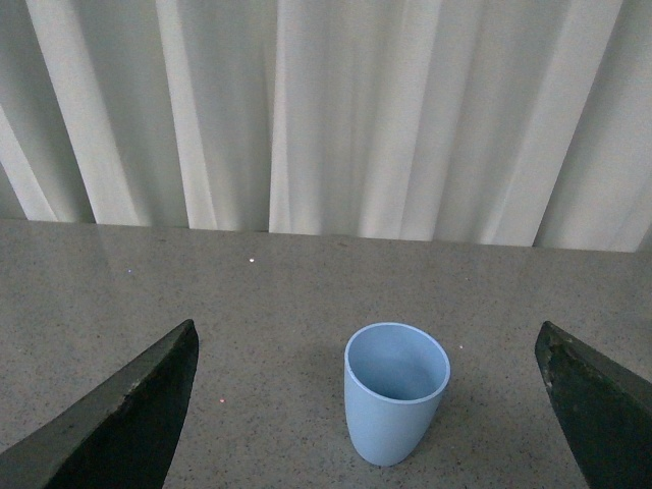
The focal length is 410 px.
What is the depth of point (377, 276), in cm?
57.8
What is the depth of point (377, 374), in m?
0.365
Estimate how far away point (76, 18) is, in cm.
49.0
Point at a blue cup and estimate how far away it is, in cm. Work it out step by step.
Location: (397, 369)
Endpoints: (397, 323), (397, 462)
Span in the image = 462 - 323 = 139 px
Real span ≈ 11.3 cm
Distance = focal length · real span / span in the image = 410 · 11.3 / 139 = 33.3 cm
